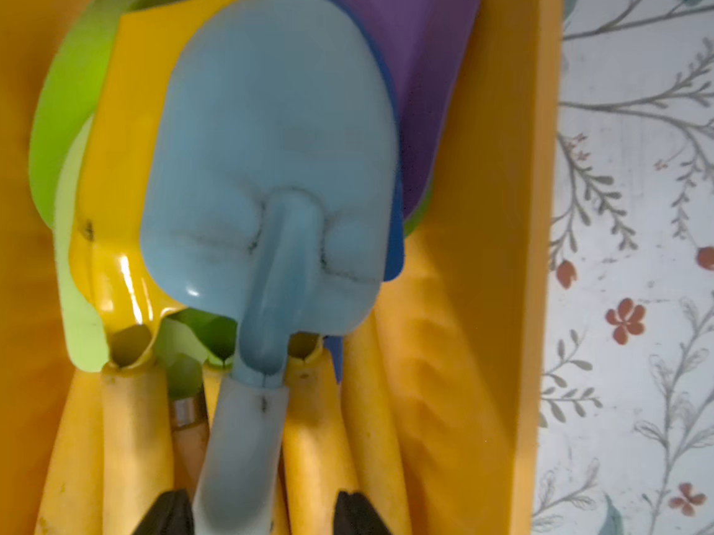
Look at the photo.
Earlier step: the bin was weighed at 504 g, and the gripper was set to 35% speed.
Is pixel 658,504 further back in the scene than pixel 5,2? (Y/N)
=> Y
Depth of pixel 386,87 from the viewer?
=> Approximately 13.8cm.
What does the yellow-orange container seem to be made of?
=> It seems to be made of plastic.
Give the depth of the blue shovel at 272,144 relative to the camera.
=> Close to 10.8cm.
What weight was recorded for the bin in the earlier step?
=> The bin's recorded weight was 504 g.
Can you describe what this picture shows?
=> A yellow-orange bin holds a pile of colourful toy shovels, next to a white surface printed with flowers and branches, with dark gripper tips at the bottom edge.
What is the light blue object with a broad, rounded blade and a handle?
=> It is a toy shovel.
